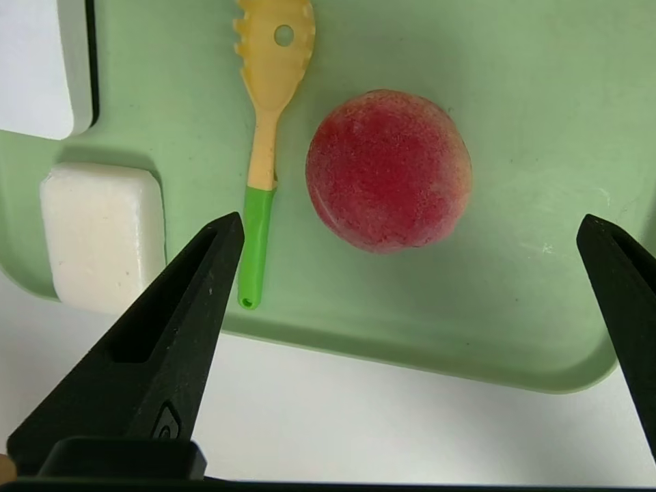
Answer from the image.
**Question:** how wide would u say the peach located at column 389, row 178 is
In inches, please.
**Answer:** The estimated width of the peach located at column 389, row 178 is 2.7 inches.

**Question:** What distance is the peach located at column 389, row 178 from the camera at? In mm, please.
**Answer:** In this image, the depth of the peach located at column 389, row 178 is roughly 164 millimetres.

